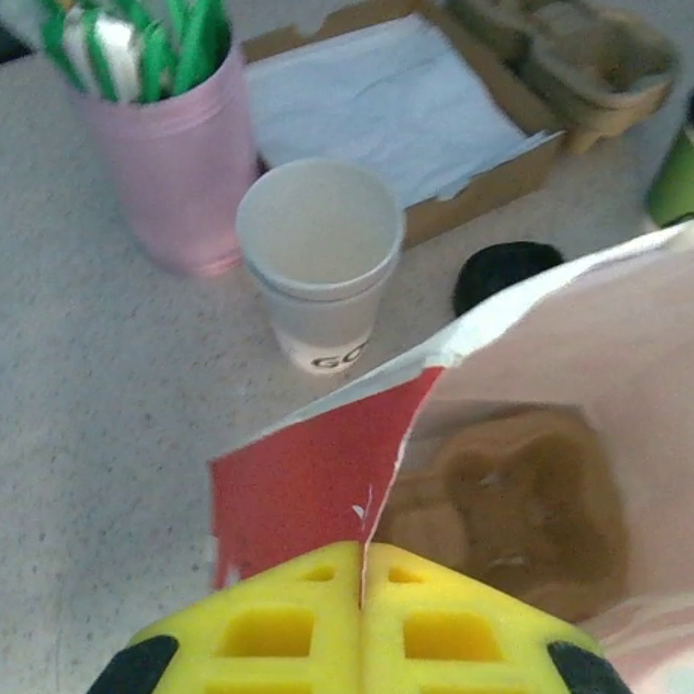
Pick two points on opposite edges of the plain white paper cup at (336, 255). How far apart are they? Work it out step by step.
True span ~ 8.5 cm
Endpoints: (258, 291), (405, 225)
Span in pixels = sqrt((405 - 258)**2 + (291 - 225)**2) = 161 px
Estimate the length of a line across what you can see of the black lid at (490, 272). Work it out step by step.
True span ~ 7.4 cm
Endpoints: (452, 292), (545, 244)
Span in pixels = sqrt((545 - 452)**2 + (292 - 244)**2) = 105 px
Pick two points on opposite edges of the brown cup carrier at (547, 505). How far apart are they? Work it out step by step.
True span ~ 10.9 cm
Endpoints: (432, 457), (628, 539)
Span in pixels = sqrt((628 - 432)**2 + (539 - 457)**2) = 212 px
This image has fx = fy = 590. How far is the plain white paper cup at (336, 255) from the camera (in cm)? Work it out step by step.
Depth = focal length * true span / span in pixels = 590 * 8.5 / 161 = 31.1 cm
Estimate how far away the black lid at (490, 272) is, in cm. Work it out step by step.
Depth = focal length * true span / span in pixels = 590 * 7.4 / 105 = 41.6 cm
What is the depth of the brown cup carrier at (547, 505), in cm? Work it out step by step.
Depth = focal length * true span / span in pixels = 590 * 10.9 / 212 = 30.3 cm
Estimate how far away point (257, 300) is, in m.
0.435
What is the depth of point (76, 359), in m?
0.410
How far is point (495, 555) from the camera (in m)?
0.320
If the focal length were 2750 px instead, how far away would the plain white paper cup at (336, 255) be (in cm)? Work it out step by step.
Depth = focal length * true span / span in pixels = 2750 * 8.5 / 161 = 145.2 cm
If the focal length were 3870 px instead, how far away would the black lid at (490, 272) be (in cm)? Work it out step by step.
Depth = focal length * true span / span in pixels = 3870 * 7.4 / 105 = 272.7 cm
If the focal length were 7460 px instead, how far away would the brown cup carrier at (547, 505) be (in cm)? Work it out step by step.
Depth = focal length * true span / span in pixels = 7460 * 10.9 / 212 = 383.6 cm
